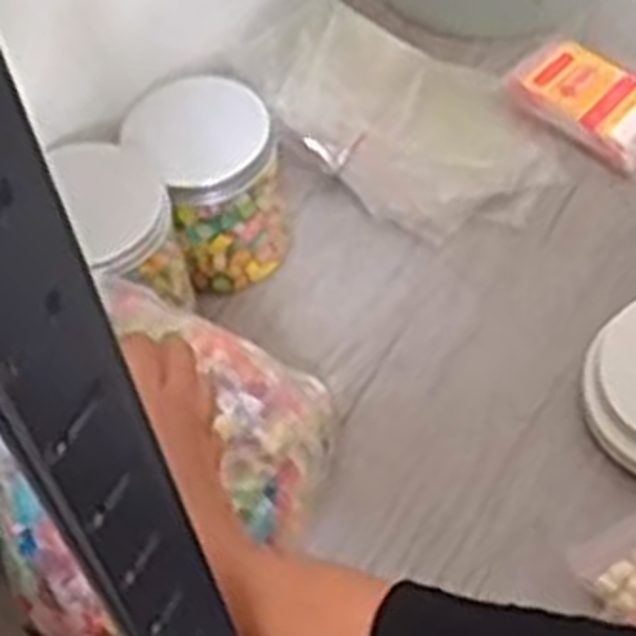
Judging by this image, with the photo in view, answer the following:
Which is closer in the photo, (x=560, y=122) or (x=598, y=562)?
(x=598, y=562)

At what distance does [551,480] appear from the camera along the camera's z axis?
0.77 meters

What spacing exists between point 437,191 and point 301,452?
24.4cm

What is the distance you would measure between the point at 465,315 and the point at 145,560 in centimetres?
53.3

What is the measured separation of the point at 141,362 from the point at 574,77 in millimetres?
438

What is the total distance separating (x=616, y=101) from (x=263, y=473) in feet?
1.29

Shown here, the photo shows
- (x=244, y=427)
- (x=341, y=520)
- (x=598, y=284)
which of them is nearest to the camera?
(x=244, y=427)

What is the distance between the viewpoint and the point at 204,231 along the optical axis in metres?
0.83

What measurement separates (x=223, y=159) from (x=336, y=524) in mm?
224

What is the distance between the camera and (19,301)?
245 millimetres

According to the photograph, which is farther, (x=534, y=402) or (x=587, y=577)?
(x=534, y=402)

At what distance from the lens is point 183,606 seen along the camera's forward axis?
0.36 m

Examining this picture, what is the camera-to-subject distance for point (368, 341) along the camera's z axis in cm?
85.2

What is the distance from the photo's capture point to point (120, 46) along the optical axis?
846 mm

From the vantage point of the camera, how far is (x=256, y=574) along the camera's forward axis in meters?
0.53

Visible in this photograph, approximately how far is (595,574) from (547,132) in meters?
0.32

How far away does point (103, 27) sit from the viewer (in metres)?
0.82

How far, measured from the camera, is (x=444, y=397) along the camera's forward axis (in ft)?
2.68

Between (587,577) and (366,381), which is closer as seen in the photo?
(587,577)

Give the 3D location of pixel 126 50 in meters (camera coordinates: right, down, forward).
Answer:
(-0.116, -0.162, 0.852)

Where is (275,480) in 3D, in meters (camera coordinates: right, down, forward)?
(-0.021, 0.081, 0.683)

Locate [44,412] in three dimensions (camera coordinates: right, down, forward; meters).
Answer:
(-0.051, 0.018, 0.261)

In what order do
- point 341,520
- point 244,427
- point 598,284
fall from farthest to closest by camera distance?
point 598,284
point 341,520
point 244,427
